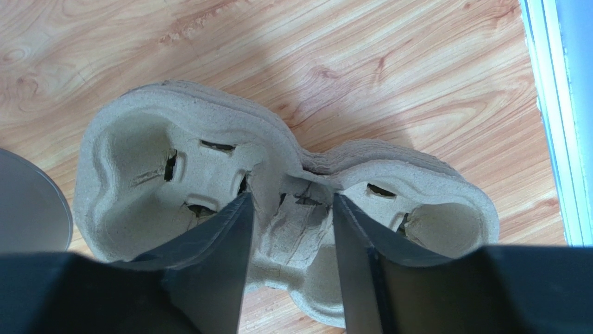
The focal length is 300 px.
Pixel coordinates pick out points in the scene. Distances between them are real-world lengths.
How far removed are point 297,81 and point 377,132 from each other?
2.72 inches

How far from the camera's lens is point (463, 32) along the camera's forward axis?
8.00 inches

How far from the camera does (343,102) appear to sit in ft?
0.69

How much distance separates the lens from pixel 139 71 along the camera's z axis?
0.19 metres

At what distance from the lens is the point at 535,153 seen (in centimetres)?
23.9

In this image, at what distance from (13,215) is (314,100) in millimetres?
194

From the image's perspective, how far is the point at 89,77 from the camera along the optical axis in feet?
0.61

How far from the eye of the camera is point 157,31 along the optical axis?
18.4cm

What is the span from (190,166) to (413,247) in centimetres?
12.5

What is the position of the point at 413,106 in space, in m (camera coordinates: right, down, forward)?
(0.088, -0.043, 0.216)

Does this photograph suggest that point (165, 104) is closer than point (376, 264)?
No

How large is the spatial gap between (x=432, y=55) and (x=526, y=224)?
0.17 metres

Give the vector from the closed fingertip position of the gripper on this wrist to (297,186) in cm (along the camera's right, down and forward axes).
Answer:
(0.3, -0.7, 0.0)

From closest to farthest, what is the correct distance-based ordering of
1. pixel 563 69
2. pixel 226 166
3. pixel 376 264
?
pixel 376 264 → pixel 226 166 → pixel 563 69

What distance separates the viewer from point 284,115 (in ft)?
0.68

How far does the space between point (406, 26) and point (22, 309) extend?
224mm

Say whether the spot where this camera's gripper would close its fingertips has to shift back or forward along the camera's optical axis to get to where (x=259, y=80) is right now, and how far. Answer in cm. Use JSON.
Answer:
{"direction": "forward", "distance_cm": 4.9}

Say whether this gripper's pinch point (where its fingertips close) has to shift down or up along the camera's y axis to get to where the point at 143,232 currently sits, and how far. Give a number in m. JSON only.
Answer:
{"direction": "down", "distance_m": 0.019}

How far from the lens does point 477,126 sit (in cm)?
22.6

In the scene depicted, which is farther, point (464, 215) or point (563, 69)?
point (563, 69)

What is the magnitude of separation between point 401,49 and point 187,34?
14.1cm

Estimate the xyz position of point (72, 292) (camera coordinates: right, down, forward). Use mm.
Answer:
(-26, 15, 35)

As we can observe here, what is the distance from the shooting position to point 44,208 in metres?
0.19

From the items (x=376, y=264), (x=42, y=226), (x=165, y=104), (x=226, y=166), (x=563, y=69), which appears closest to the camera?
(x=376, y=264)

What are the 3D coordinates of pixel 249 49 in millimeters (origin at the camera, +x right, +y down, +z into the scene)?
(-28, -75, 192)

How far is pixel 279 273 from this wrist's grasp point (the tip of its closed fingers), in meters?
0.04

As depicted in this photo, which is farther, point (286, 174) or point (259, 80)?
point (259, 80)
